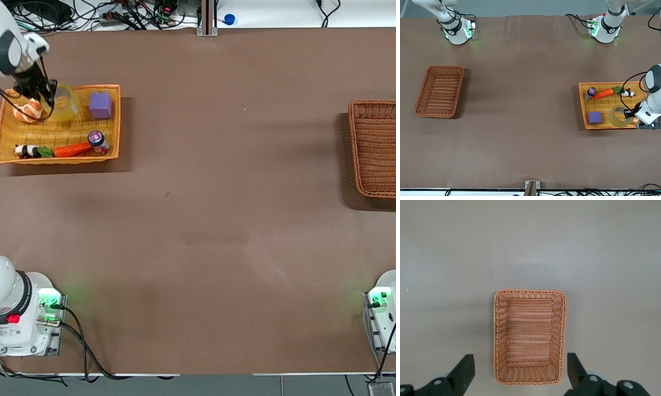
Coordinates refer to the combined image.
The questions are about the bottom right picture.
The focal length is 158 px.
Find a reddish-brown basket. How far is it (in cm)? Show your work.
Position in the image: (530, 336)
Endpoints: (529, 384), (530, 290)
Size in pixels = sqrt((530 - 529)^2 + (384 - 290)^2) = 94 px
Actual size ≈ 33.3 cm
Depth = focal length * actual size / size in pixels = 158 * 33.3 / 94 = 56.0 cm
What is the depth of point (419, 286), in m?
0.57
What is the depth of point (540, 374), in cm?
58.5
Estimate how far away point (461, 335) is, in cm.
59.6
